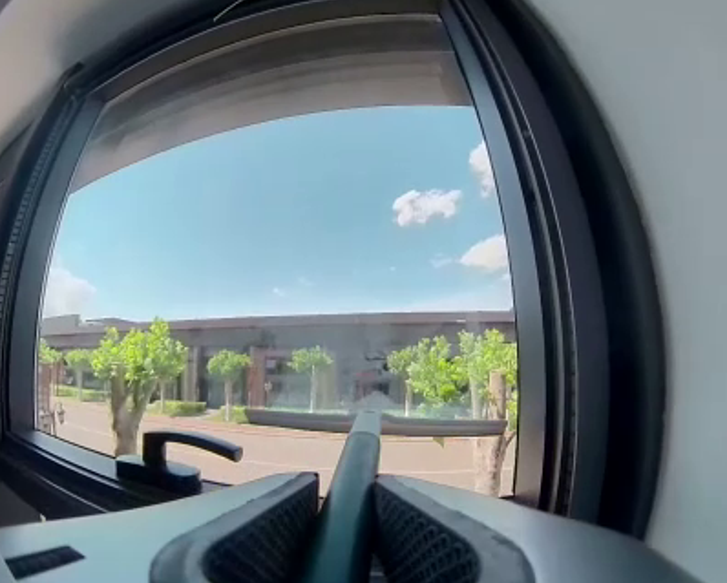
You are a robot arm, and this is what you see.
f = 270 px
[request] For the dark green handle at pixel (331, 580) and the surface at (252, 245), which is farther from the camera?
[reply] the surface at (252, 245)
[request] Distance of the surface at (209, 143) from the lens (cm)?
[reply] 38.3 cm
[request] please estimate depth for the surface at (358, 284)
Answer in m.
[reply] 0.303 m
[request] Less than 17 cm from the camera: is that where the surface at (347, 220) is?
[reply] no
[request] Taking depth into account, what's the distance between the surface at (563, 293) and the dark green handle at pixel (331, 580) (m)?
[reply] 0.230 m
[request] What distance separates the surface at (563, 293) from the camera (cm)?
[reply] 19.0 cm
